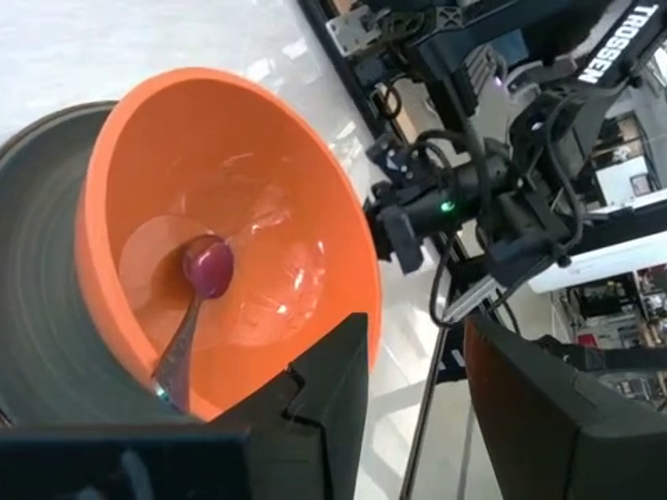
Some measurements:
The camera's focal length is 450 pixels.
Question: distance from camera to the spot at (327, 128)?
A) 22.1 inches
B) 14.1 inches
C) 9.0 inches
D) 34.7 inches
Answer: A)

Question: Okay, the spot at (375, 432) versus the bowl at pixel (236, 238): which one's closer to the camera?
A) the bowl at pixel (236, 238)
B) the spot at (375, 432)
Answer: A)

Question: whats closer to the camera the spot at (252, 334) or the spot at (173, 163)
A) the spot at (173, 163)
B) the spot at (252, 334)
Answer: A)

Question: Which is the far one, the spot at (273, 39) or the spot at (146, 409)?
A) the spot at (146, 409)
B) the spot at (273, 39)
Answer: B)

